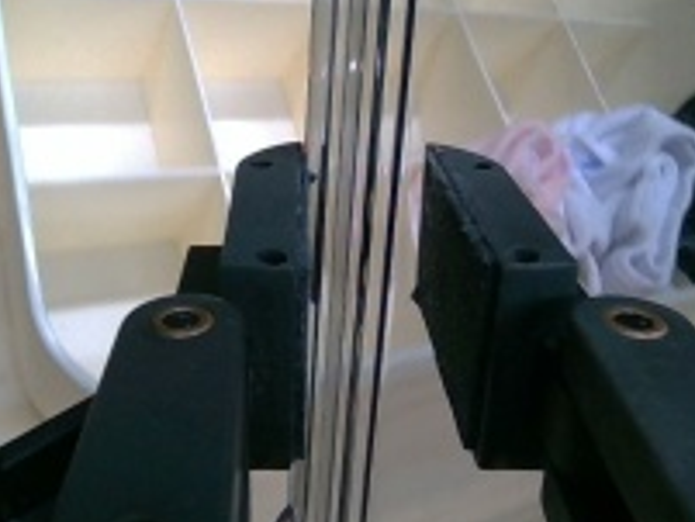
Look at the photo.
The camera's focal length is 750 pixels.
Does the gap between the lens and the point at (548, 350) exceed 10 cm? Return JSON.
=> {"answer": false}
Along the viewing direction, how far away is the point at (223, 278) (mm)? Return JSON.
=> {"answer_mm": 81}
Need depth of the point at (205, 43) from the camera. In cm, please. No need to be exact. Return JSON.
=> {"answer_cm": 26}
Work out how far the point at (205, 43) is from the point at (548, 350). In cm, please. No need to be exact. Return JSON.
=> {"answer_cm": 21}
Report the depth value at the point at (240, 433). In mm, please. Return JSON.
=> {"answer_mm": 62}
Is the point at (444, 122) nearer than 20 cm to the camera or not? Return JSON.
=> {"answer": false}
